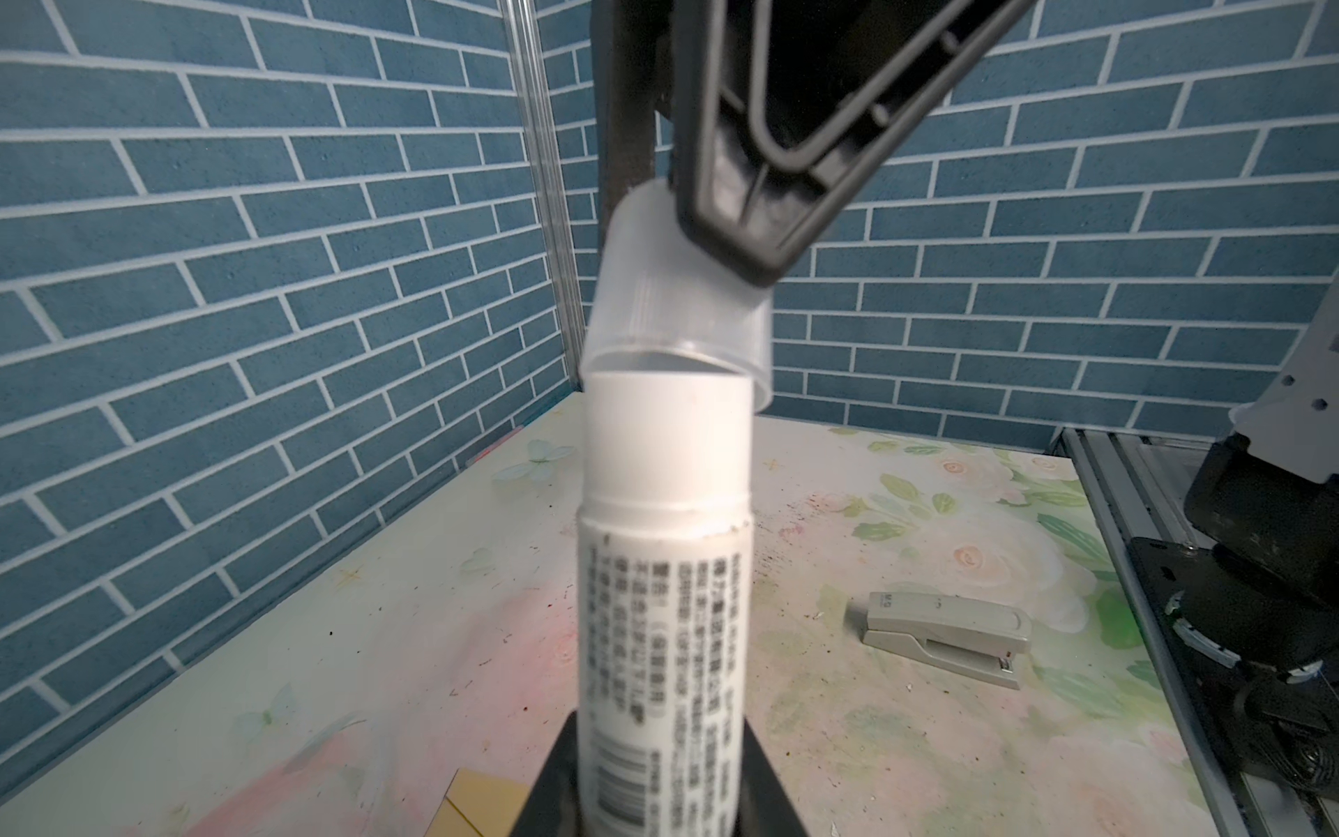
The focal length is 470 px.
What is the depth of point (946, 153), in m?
0.514
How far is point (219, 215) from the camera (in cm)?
41.3
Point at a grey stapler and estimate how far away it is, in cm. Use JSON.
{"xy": [941, 639], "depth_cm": 34.4}
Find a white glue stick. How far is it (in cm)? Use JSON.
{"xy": [662, 614], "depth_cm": 5.9}
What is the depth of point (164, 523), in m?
0.415
